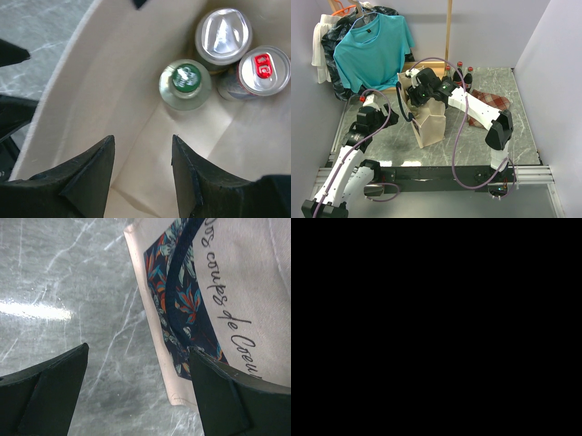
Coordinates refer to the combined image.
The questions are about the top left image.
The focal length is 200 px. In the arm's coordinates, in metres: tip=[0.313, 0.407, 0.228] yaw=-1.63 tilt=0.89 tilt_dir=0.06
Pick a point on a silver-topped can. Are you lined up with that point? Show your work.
Silver-topped can: pixel (223, 33)
Going straight down, the gripper lands at: (166, 126)
Error right in the picture ≈ 0.069 m
Error up in the picture ≈ 0.098 m
Picture right, in the arm's axes = (cos(yaw), sin(yaw)) = (cos(-1.63), sin(-1.63)) = (-0.059, -0.998)
Picture up, in the arm's axes = (-sin(yaw), cos(yaw)) = (0.998, -0.059)
Move = error right × picture right + error up × picture up = 0.069 × (-0.059, -0.998) + 0.098 × (0.998, -0.059) = (0.094, -0.075) m
Goal = tip + move = (0.313, 0.407) + (0.094, -0.075) = (0.407, 0.332) m
Distance to move = √(0.094² + (-0.075)²) = 0.120 m
Lined up (within 0.02 m)? 0.120 ≥ 0.02, so no
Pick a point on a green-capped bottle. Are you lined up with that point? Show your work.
Green-capped bottle: pixel (184, 83)
Going straight down, the gripper lands at: (166, 126)
Error right in the picture ≈ 0.031 m
Error up in the picture ≈ 0.047 m
Picture right, in the arm's axes = (cos(yaw), sin(yaw)) = (cos(-1.63), sin(-1.63)) = (-0.059, -0.998)
Picture up, in the arm's axes = (-sin(yaw), cos(yaw)) = (0.998, -0.059)
Move = error right × picture right + error up × picture up = 0.031 × (-0.059, -0.998) + 0.047 × (0.998, -0.059) = (0.045, -0.034) m
Goal = tip + move = (0.313, 0.407) + (0.045, -0.034) = (0.358, 0.373) m
Distance to move = √(0.045² + (-0.034)²) = 0.056 m
Lined up (within 0.02 m)? 0.056 ≥ 0.02, so no
